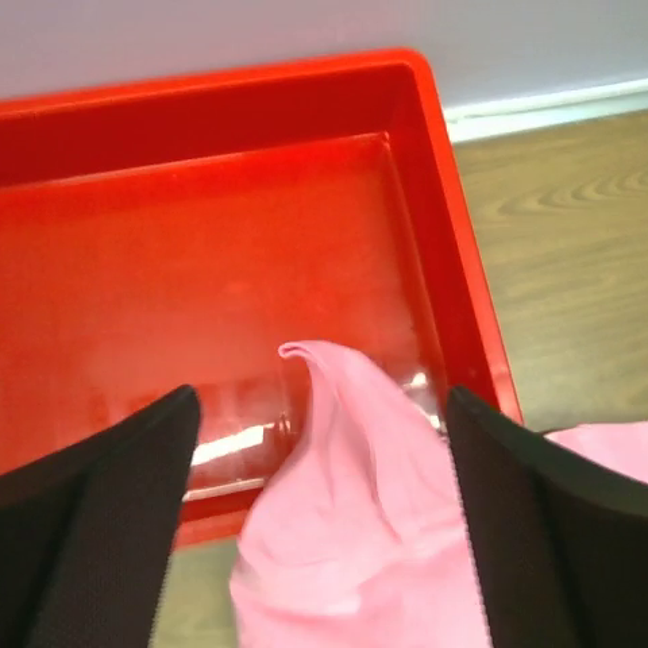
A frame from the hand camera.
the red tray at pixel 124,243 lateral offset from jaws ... 15.7 centimeters left
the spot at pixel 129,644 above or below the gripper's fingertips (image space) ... below
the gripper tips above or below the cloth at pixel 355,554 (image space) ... above
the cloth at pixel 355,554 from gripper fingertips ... 19.6 centimeters
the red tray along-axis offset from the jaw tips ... 22.2 centimeters
